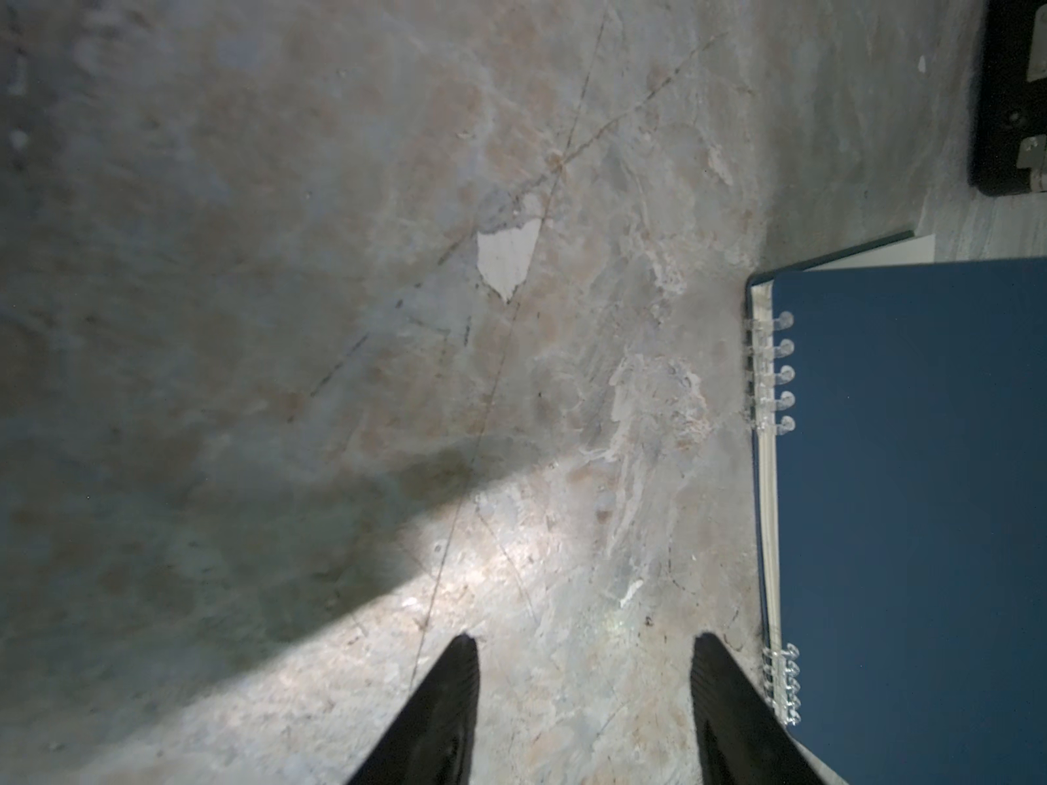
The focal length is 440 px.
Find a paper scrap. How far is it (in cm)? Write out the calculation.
Position in the image: (504, 263)
Edge pixels: (477, 247), (530, 262)
Size in pixels = sqrt((530 - 477)**2 + (262 - 247)**2) = 55 px
Physical size ~ 1.4 cm
Depth = focal length * physical size / size in pixels = 440 * 1.4 / 55 = 11.2 cm
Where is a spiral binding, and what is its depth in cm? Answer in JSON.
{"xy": [769, 367], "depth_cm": 17.2}
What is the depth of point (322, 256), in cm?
9.0
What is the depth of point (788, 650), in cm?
19.6
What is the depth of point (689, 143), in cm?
14.0
